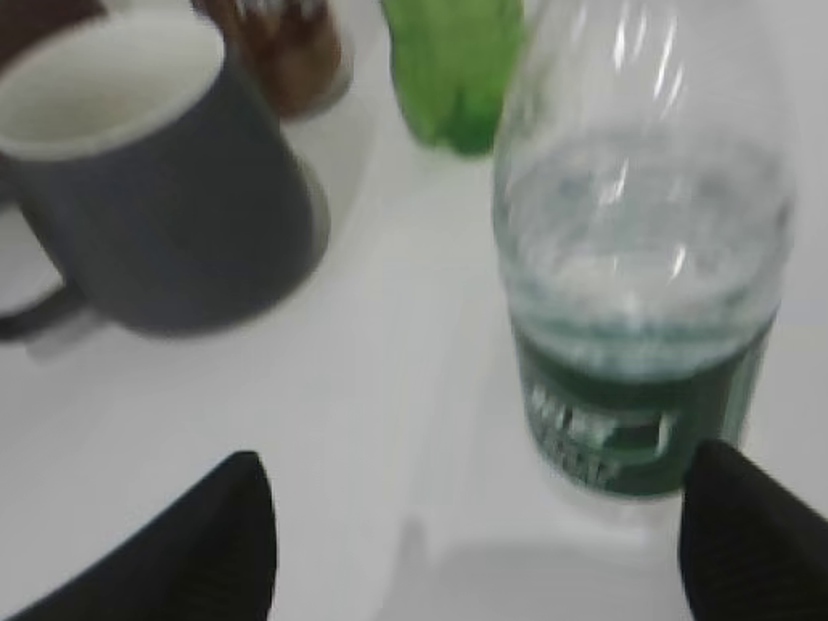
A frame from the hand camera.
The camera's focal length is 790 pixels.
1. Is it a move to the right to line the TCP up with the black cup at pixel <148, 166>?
No
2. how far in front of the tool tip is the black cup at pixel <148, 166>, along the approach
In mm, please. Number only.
137
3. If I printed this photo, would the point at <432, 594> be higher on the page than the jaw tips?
No
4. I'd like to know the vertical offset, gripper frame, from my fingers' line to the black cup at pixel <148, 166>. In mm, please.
25 up
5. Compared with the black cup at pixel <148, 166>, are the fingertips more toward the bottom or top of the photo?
Bottom
